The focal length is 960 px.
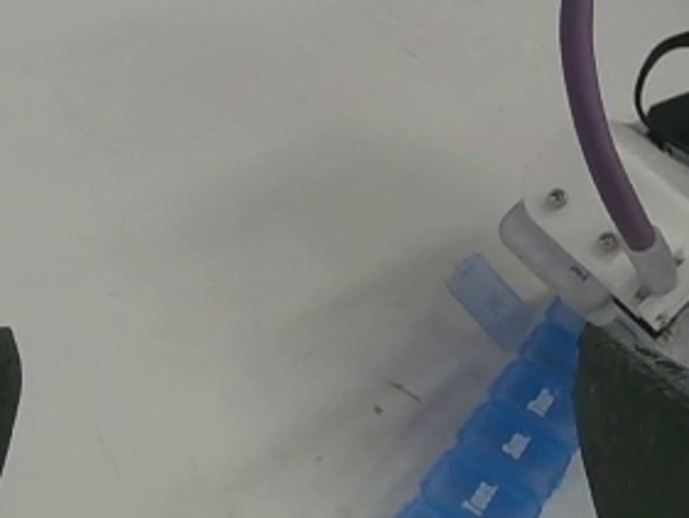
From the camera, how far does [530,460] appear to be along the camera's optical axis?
35.6 cm

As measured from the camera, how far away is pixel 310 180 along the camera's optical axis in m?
0.478

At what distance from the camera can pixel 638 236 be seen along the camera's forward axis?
0.249 m

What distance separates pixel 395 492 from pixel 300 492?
1.44 inches

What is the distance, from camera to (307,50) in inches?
22.24

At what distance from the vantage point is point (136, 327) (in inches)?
15.17

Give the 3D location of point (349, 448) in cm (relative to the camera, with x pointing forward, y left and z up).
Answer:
(37.0, -0.1, -7.2)

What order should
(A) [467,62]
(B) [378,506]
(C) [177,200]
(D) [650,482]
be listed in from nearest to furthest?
(D) [650,482]
(B) [378,506]
(C) [177,200]
(A) [467,62]

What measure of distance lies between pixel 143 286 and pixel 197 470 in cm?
9.1

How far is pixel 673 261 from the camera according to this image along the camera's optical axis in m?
0.267

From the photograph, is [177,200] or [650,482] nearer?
[650,482]

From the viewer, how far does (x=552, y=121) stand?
56.4 centimetres

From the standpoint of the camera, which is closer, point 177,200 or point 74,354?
point 74,354

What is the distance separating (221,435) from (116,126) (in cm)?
18.6

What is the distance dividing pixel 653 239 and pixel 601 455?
0.425ft

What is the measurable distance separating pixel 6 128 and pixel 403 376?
0.222 metres

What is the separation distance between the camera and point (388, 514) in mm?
353

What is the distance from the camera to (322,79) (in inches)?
21.44

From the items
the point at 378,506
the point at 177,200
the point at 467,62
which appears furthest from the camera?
the point at 467,62

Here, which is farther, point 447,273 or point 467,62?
point 467,62

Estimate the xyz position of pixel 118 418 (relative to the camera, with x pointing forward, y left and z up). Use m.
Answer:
(0.353, 0.084, -0.059)

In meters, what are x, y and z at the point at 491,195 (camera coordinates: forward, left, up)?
(0.504, -0.076, 0.033)

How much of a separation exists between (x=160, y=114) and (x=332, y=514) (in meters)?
0.234
